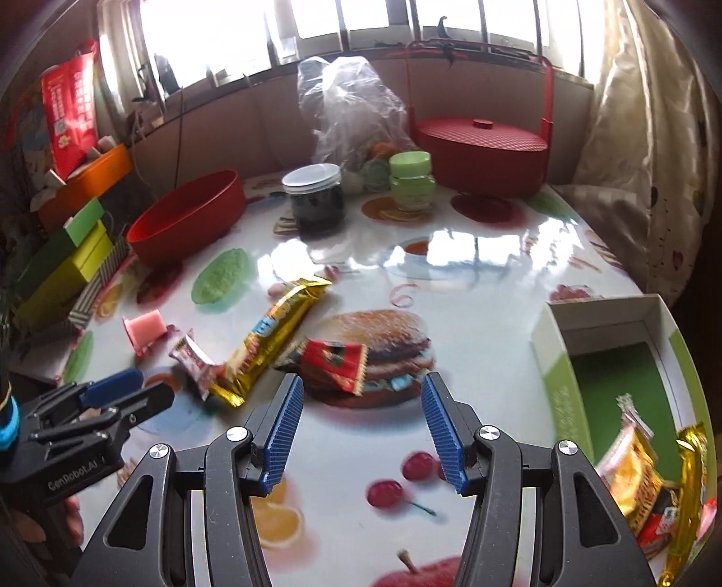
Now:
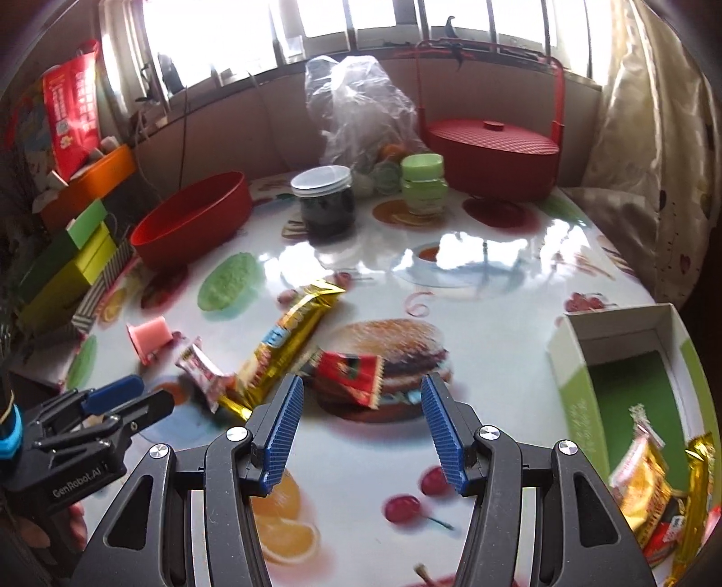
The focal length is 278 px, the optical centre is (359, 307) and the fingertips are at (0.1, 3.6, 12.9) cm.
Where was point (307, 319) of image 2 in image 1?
[294, 310]
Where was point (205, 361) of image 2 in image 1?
[197, 350]
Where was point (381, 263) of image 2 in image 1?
[370, 258]
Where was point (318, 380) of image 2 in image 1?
[304, 367]
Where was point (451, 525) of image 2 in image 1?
[433, 510]
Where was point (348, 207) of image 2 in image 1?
[337, 204]
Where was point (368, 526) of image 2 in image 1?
[351, 511]
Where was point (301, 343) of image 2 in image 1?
[289, 333]
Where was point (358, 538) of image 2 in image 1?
[341, 523]
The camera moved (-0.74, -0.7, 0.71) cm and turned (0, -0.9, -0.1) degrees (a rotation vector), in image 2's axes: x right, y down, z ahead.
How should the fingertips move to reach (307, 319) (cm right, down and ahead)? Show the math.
Same point in image 1: (294, 310)
Lens distortion: small
Corrected for the turn = (294, 310) rotated by (0, 0.9, 0.1) degrees = (299, 310)
Shift in y = 310 - 319 = -9 px, too small to triangulate
Depth by eye ~ 20.6 cm
Right of the camera = (x - centre x) * depth / focal length = (307 - 359) * 20.6 / 278 = -3.9 cm
Down from the camera = (y - centre y) * depth / focal length = (319 - 307) * 20.6 / 278 = 0.9 cm
From the fingertips = (right, down, depth) - fingertips = (-3.9, 0.9, 20.6) - (0.1, 3.6, 12.9) = (-4.0, -2.7, 7.7) cm
Is that point where the fingertips would close? no
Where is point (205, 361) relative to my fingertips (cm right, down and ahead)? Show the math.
Same point in image 1: (197, 350)
Lens distortion: noticeable, but triangulation still works here
Corrected for the turn = (197, 350) rotated by (0, 0.9, 0.1) degrees = (203, 349)
Shift in y = 349 - 361 = -12 px
Pixels from centre = 349 - 307 = 42 px
Depth = (focal length * move down - pixels from centre * move ahead) / shift = (278 * (-0.7) - 42 * 0.71) / (-12) = (-194.6 - 29.82) / (-12) = -224.42 / (-12) = 18.7 cm
Right of the camera ~ -11.8 cm
Down from the camera ~ 4.1 cm
From the fingertips = (right, down, depth) - fingertips = (-11.8, 4.1, 18.7) - (0.1, 3.6, 12.9) = (-11.9, 0.5, 5.8) cm
Is that point where the fingertips would close? no
